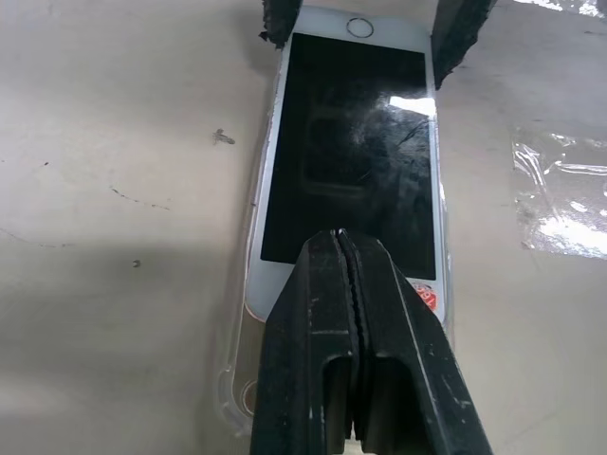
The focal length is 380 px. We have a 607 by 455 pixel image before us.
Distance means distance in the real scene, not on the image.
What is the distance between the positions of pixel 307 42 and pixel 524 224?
0.097m

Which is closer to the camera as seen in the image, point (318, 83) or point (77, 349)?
point (77, 349)

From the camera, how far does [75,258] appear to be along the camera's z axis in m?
0.099

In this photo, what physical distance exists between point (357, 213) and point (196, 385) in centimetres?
6.2

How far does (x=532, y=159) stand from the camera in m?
0.139

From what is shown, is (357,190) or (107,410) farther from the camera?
(357,190)

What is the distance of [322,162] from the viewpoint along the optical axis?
0.379 ft

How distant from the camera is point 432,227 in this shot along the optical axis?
0.111 m

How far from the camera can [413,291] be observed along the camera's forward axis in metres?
0.070

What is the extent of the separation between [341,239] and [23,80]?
0.401 ft

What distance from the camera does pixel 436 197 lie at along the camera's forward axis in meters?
0.115

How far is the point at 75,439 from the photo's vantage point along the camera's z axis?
0.267 ft

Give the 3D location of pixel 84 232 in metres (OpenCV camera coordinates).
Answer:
(-0.061, 0.001, 0.103)

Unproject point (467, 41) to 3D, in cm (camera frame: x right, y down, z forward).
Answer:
(5.5, -6.3, 12.4)

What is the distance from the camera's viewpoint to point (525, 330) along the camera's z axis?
0.344ft

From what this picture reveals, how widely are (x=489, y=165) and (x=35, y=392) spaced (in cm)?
15.0

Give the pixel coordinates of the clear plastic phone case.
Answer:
[237, 380]

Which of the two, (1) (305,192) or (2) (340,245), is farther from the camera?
(1) (305,192)
